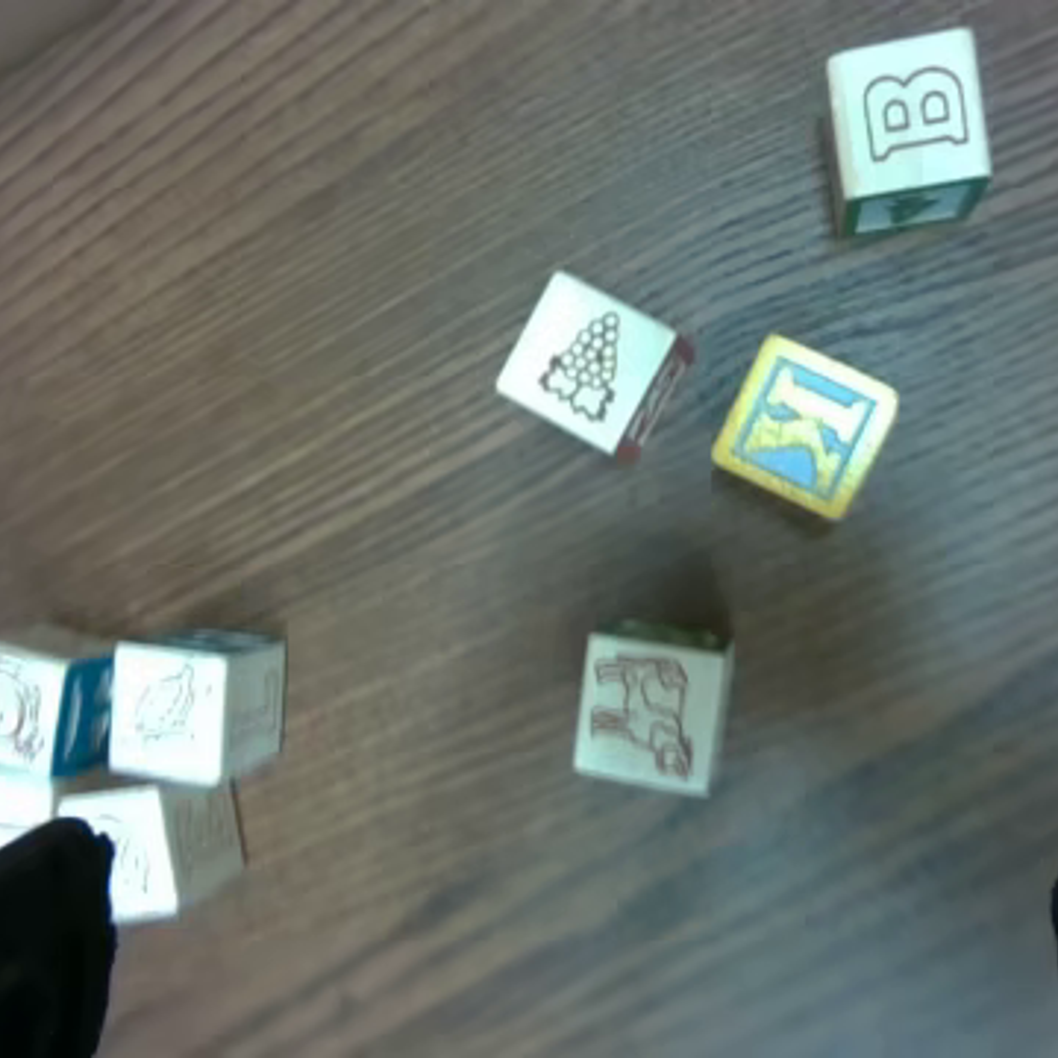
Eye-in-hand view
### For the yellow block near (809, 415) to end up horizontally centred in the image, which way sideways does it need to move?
Left

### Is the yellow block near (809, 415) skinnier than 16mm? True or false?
False

